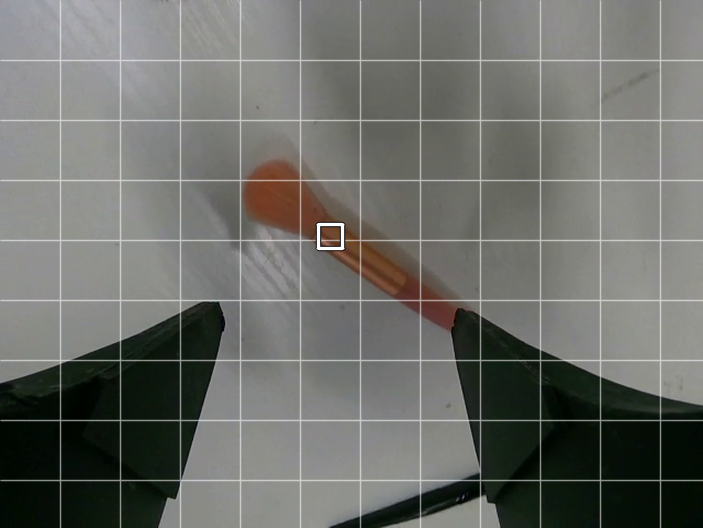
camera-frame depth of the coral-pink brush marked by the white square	15 centimeters.
